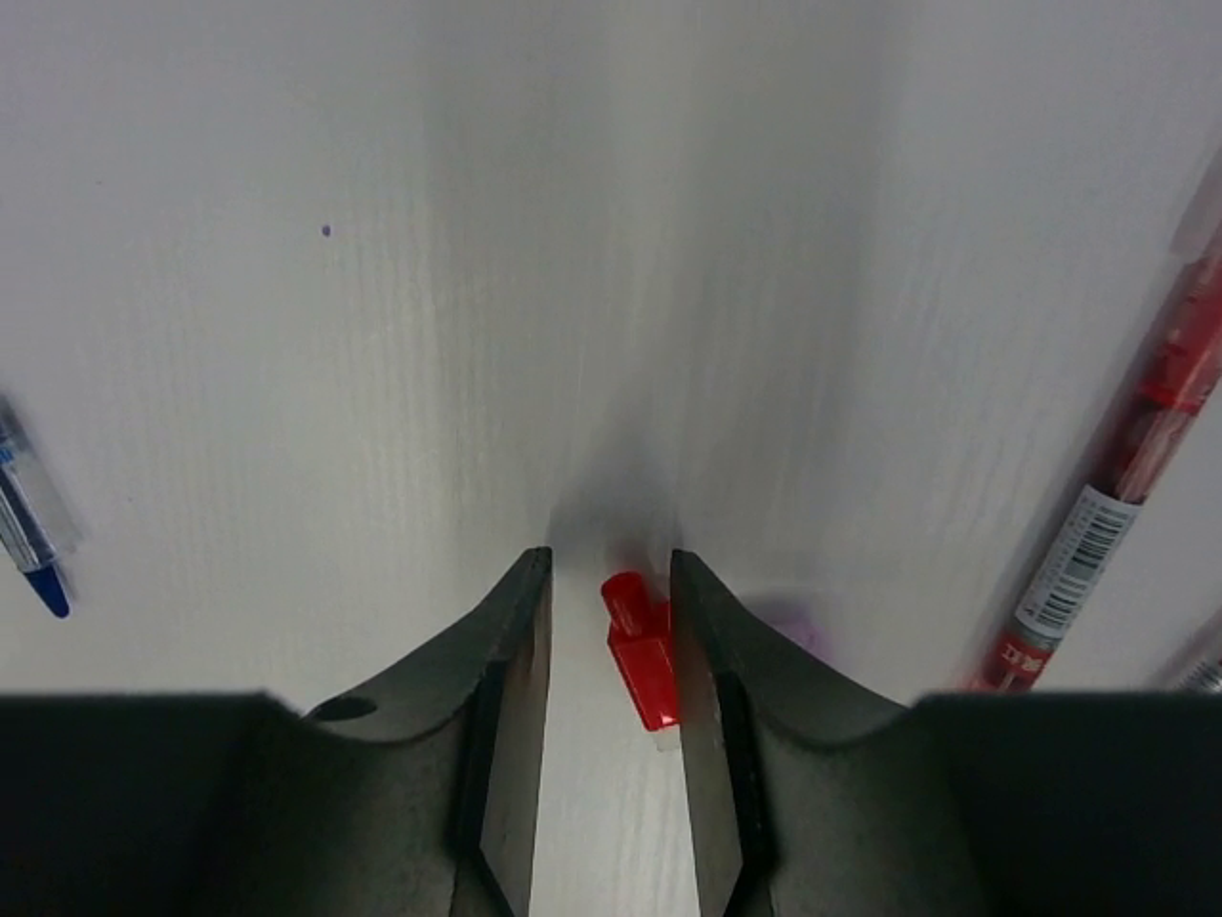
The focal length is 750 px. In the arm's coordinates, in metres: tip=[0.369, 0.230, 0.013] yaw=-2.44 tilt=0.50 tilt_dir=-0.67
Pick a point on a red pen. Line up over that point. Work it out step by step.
Red pen: pixel (1131, 430)
Spot straight below the gripper: (611, 556)
Error right in the picture ≈ 0.093 m
Error up in the picture ≈ 0.030 m
Picture right, in the arm's axes = (cos(yaw), sin(yaw)) = (cos(-2.44), sin(-2.44)) = (-0.764, -0.645)
Picture up, in the arm's axes = (-sin(yaw), cos(yaw)) = (0.645, -0.764)
Move = error right · picture right + error up · picture up = 0.093 · (-0.764, -0.645) + 0.030 · (0.645, -0.764) = (-0.052, -0.083) m
New position = tip + move = (0.369, 0.230) + (-0.052, -0.083) = (0.317, 0.147) m
Length of the move = √((-0.052)² + (-0.083)²) = 0.098 m
Lined up before moving (within 0.02 m)? 0.098 ≥ 0.02, so no
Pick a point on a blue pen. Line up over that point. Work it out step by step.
Blue pen: pixel (23, 516)
Spot straight below the gripper: (611, 556)
Error right in the picture ≈ -0.125 m
Error up in the picture ≈ 0.006 m
Picture right, in the arm's axes = (cos(yaw), sin(yaw)) = (cos(-2.44), sin(-2.44)) = (-0.764, -0.645)
Picture up, in the arm's axes = (-sin(yaw), cos(yaw)) = (0.645, -0.764)
Move = error right · picture right + error up · picture up = -0.125 · (-0.764, -0.645) + 0.006 · (0.645, -0.764) = (0.099, 0.076) m
New position = tip + move = (0.369, 0.230) + (0.099, 0.076) = (0.468, 0.306) m
Length of the move = √(0.099² + 0.076²) = 0.125 m
Lined up before moving (within 0.02 m)? 0.125 ≥ 0.02, so no
